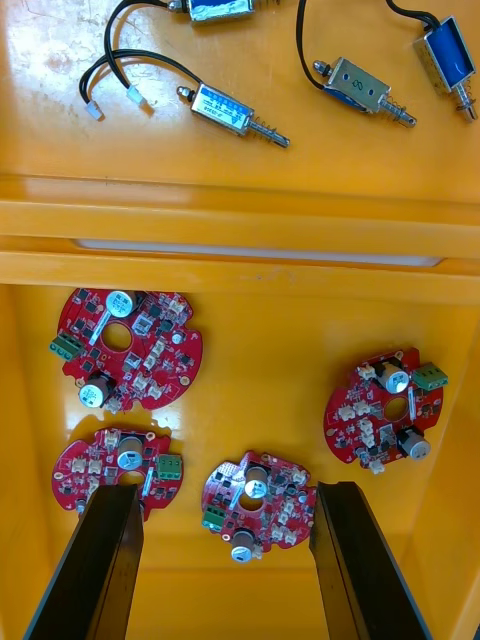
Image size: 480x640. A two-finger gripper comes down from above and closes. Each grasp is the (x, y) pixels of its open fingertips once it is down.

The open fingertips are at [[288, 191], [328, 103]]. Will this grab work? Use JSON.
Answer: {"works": false, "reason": "misses"}

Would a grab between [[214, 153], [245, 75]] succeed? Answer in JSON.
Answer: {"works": true}

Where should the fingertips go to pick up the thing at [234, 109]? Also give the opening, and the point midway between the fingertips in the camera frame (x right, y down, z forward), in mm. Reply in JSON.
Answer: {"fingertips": [[227, 155], [256, 87]], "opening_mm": 36, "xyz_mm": [6, -99, 206]}

